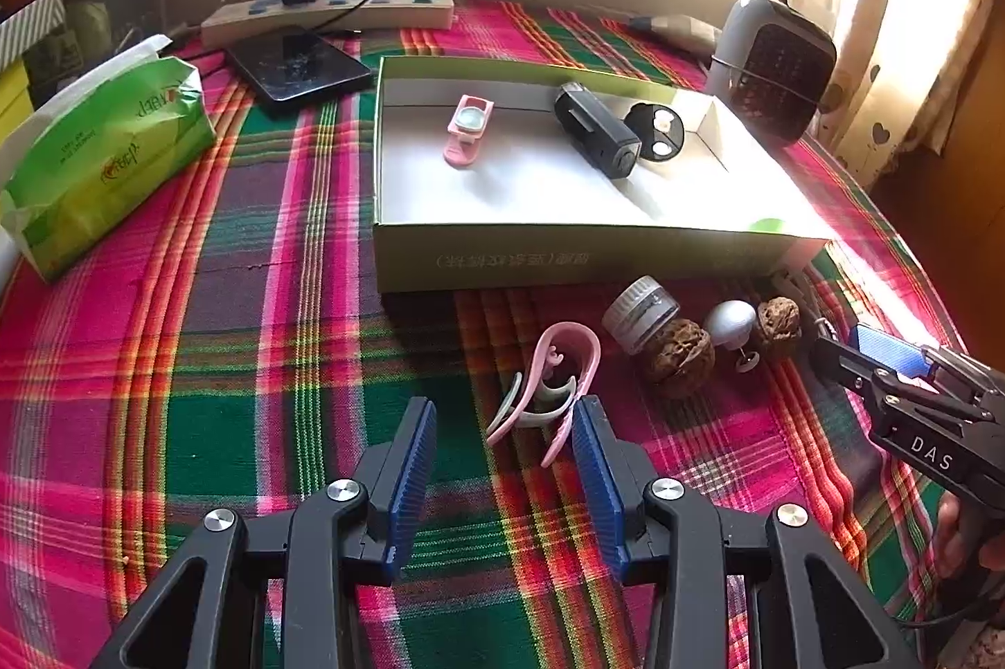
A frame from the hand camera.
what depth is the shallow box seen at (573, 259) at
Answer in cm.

16.2

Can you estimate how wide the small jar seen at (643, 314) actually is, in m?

0.026

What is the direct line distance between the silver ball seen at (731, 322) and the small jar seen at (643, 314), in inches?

1.7

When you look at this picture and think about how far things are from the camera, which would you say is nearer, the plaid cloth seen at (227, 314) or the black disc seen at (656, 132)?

plaid cloth

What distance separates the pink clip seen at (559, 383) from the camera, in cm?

14.3

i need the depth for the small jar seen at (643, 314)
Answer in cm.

14.8

